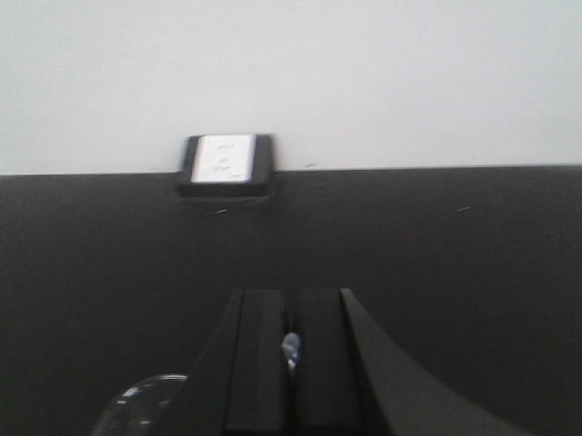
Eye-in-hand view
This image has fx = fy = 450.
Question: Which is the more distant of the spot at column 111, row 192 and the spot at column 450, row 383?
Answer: the spot at column 111, row 192

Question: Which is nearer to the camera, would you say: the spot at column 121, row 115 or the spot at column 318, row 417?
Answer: the spot at column 318, row 417

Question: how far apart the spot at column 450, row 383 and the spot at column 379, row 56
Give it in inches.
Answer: roughly 17.6 inches

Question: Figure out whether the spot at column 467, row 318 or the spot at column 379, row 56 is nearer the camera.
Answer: the spot at column 467, row 318

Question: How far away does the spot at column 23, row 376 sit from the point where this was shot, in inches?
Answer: roughly 16.4 inches

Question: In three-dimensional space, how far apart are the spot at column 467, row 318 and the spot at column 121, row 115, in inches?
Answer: roughly 23.4 inches

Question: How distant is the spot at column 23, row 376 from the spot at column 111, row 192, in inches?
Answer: roughly 14.4 inches

